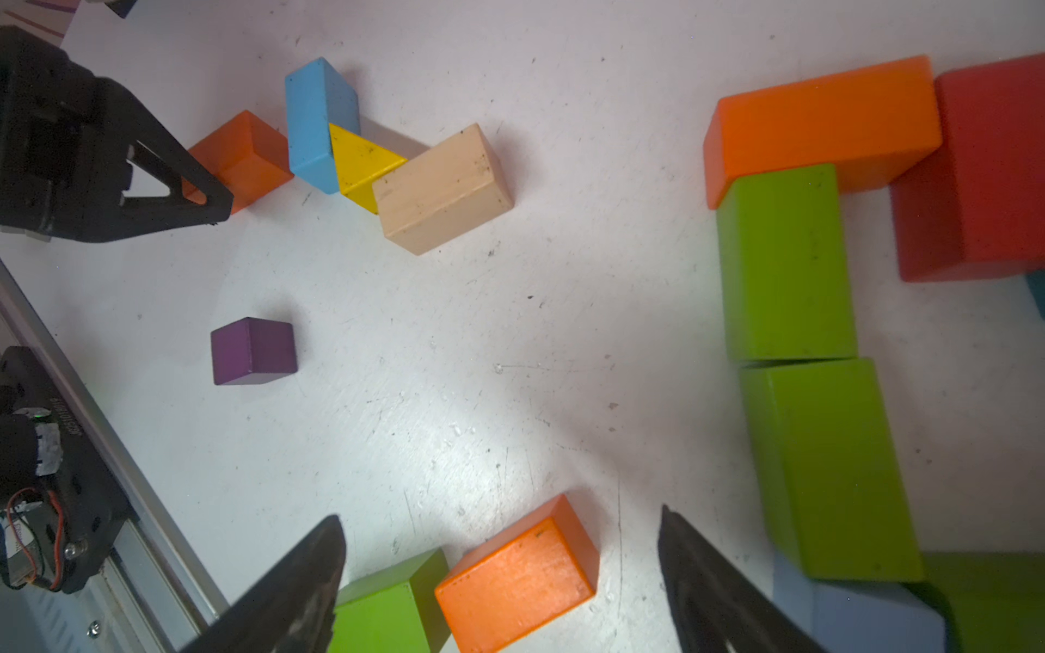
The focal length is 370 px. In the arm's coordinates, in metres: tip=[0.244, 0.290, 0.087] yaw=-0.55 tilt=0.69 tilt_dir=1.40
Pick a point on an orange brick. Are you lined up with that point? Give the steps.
Orange brick: pixel (528, 577)
Going straight down, the gripper lands at: (558, 472)
Error right in the image ≈ -0.007 m
Error up in the image ≈ -0.030 m
Image right, in the arm's axes = (cos(yaw), sin(yaw)) = (cos(-0.55), sin(-0.55)) = (0.853, -0.523)
Image up, in the arm's axes = (-sin(yaw), cos(yaw)) = (0.523, 0.853)
Move = error right × image right + error up × image up = -0.007 × (0.853, -0.523) + (-0.030) × (0.523, 0.853) = (-0.022, -0.022) m
Goal = tip + move = (0.244, 0.290) + (-0.022, -0.022) = (0.222, 0.268) m
Distance to move = √((-0.022)² + (-0.022)²) = 0.031 m
Lined up (within 0.02 m)? 0.031 ≥ 0.02, so no
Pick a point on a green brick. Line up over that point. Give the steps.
Green brick: pixel (386, 613)
Going straight down, the gripper lands at: (558, 472)
Error right in the image ≈ -0.071 m
Error up in the image ≈ -0.053 m
Image right, in the arm's axes = (cos(yaw), sin(yaw)) = (cos(-0.55), sin(-0.55)) = (0.853, -0.523)
Image up, in the arm's axes = (-sin(yaw), cos(yaw)) = (0.523, 0.853)
Move = error right × image right + error up × image up = -0.071 × (0.853, -0.523) + (-0.053) × (0.523, 0.853) = (-0.088, -0.008) m
Goal = tip + move = (0.244, 0.290) + (-0.088, -0.008) = (0.156, 0.282) m
Distance to move = √((-0.088)² + (-0.008)²) = 0.088 m
Lined up already (within 0.02 m)? 0.088 ≥ 0.02, so no
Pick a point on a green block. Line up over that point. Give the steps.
Green block: pixel (781, 243)
Going straight down, the gripper lands at: (558, 472)
Error right in the image ≈ 0.085 m
Error up in the image ≈ 0.083 m
Image right, in the arm's axes = (cos(yaw), sin(yaw)) = (cos(-0.55), sin(-0.55)) = (0.853, -0.523)
Image up, in the arm's axes = (-sin(yaw), cos(yaw)) = (0.523, 0.853)
Move = error right × image right + error up × image up = 0.085 × (0.853, -0.523) + 0.083 × (0.523, 0.853) = (0.116, 0.026) m
Goal = tip + move = (0.244, 0.290) + (0.116, 0.026) = (0.360, 0.316) m
Distance to move = √(0.116² + 0.026²) = 0.119 m
Lined up already (within 0.02 m)? 0.119 ≥ 0.02, so no
